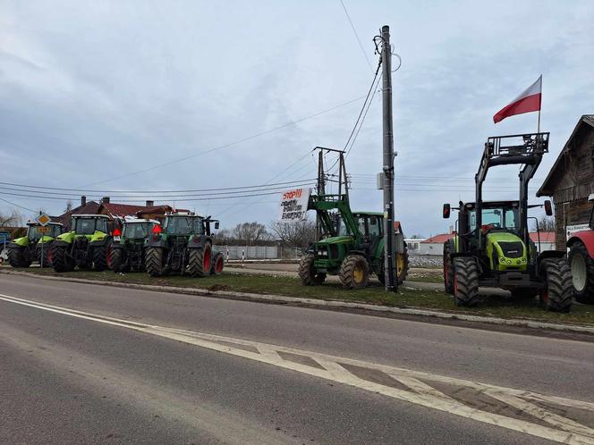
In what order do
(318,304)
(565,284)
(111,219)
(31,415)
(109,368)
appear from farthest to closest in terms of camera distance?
(111,219), (318,304), (565,284), (109,368), (31,415)

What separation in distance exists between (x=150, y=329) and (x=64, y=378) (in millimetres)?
2745

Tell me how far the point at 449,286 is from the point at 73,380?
1020cm

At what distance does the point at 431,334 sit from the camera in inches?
308

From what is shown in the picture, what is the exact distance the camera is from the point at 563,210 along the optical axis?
22.1 m

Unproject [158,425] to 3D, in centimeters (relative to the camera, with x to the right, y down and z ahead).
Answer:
(-120, 177, 396)

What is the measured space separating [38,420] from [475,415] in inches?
154

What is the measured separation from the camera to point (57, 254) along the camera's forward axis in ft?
73.0

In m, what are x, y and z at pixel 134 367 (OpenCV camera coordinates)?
(-2.03, 1.81, 5.68)

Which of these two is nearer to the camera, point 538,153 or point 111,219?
point 538,153

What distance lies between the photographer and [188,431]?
3848 millimetres

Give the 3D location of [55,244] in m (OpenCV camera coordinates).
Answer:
(-11.90, 1.08, 22.45)

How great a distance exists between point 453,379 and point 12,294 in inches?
522

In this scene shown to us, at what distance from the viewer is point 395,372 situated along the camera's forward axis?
17.8ft

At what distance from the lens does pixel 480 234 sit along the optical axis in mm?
11500

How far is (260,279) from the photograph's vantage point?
1780 cm

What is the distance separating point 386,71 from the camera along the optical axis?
1366cm

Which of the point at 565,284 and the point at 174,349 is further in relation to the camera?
the point at 565,284

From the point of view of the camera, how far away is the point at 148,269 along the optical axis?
60.4 feet

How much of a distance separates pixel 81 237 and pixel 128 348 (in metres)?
19.0

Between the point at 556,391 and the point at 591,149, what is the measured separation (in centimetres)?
1826

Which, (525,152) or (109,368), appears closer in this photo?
(109,368)

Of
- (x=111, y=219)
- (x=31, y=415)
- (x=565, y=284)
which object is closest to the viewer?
(x=31, y=415)
